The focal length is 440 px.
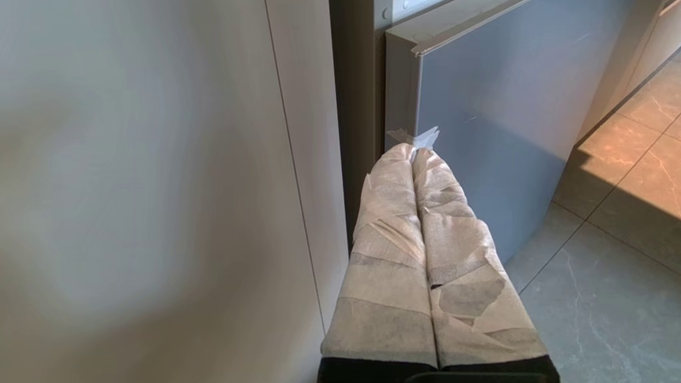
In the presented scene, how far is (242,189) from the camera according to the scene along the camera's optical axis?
444 millimetres

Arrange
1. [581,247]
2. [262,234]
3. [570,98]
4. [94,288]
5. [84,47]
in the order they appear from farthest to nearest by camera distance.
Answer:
[581,247], [570,98], [262,234], [94,288], [84,47]

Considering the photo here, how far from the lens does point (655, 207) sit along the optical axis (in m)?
1.25

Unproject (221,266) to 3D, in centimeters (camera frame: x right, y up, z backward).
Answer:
(-12.9, -8.1, -48.7)

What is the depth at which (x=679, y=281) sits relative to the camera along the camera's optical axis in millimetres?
1081

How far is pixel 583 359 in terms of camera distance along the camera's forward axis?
970 mm

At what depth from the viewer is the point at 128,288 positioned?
0.41 metres

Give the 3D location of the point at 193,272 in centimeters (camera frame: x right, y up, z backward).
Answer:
(-15.1, -8.3, -46.3)

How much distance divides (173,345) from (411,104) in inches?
14.52

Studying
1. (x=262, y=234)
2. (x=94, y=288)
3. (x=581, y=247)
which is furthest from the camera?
(x=581, y=247)

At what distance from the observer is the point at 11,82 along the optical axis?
268 mm

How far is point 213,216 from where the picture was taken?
438 mm

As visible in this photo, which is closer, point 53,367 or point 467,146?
point 53,367

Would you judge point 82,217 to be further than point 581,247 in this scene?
No

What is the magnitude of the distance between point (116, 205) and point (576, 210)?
1.26 m

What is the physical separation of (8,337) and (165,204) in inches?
5.89

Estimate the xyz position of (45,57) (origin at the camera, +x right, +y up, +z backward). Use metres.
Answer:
(-0.176, 0.080, -0.272)

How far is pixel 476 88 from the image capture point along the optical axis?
0.50 meters

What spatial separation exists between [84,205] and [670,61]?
225.3cm

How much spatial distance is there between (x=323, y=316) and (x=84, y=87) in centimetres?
52.9

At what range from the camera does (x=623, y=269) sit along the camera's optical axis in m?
1.12

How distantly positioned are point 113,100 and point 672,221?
4.750 ft
